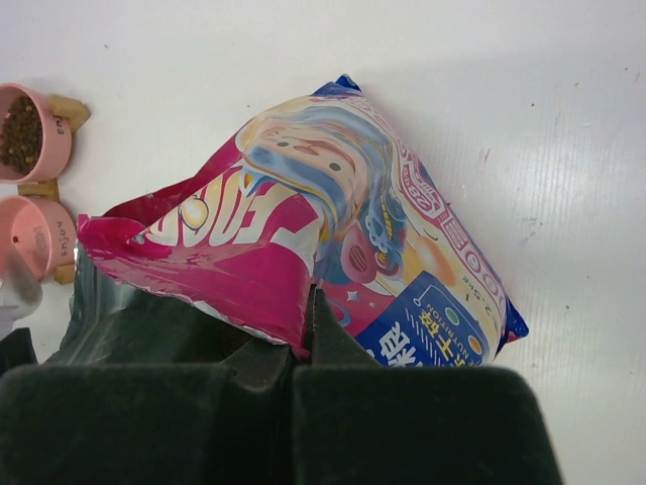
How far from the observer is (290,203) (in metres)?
0.144

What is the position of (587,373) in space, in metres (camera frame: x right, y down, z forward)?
(0.256, 0.125, 0.382)

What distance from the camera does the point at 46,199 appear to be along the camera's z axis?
545mm

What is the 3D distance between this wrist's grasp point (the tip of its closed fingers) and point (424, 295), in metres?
0.098

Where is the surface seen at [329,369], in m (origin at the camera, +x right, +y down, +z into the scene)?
(0.000, 0.011, 0.035)

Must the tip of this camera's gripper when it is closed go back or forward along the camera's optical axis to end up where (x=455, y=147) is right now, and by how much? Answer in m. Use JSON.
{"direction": "forward", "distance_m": 0.250}

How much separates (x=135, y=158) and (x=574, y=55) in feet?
1.674

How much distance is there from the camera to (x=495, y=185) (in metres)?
0.391

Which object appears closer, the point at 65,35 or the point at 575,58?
the point at 575,58

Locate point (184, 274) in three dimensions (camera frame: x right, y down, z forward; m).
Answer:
(-0.043, 0.009, 0.120)

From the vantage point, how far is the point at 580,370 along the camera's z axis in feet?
1.258

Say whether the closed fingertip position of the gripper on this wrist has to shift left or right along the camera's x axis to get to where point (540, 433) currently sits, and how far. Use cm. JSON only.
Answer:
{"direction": "right", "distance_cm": 2.3}

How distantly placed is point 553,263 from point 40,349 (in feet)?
2.363

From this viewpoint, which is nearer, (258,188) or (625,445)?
(258,188)

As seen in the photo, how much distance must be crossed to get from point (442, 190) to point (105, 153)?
17.52 inches

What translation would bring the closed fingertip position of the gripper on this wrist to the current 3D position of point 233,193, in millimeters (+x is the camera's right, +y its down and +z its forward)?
(-30, -39, 4)

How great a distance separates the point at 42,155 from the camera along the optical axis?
500 mm

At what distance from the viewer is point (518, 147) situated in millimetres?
381

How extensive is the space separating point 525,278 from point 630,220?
10.3 cm

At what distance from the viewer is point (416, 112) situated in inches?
16.01

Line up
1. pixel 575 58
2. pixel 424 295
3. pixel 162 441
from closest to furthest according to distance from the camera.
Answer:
pixel 162 441 < pixel 424 295 < pixel 575 58

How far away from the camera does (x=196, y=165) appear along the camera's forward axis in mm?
494

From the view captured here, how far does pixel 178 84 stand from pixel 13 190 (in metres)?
0.332

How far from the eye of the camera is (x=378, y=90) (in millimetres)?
416

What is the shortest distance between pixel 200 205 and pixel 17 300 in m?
0.464

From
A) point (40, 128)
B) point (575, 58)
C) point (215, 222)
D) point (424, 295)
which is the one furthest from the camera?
point (40, 128)

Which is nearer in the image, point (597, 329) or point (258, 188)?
point (258, 188)
